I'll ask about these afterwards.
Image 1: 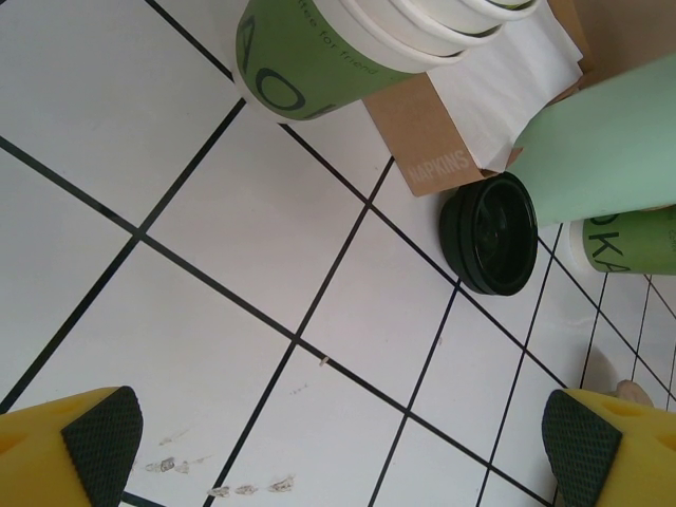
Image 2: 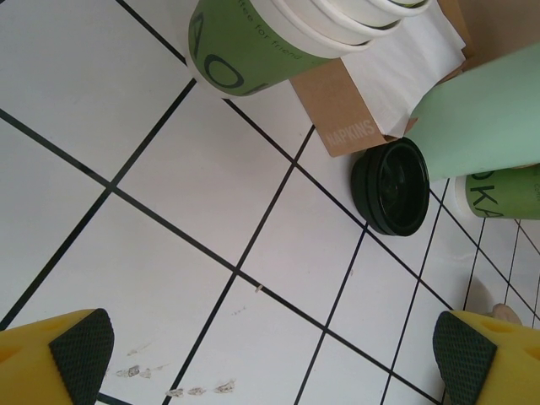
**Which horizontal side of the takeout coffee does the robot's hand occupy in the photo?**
left

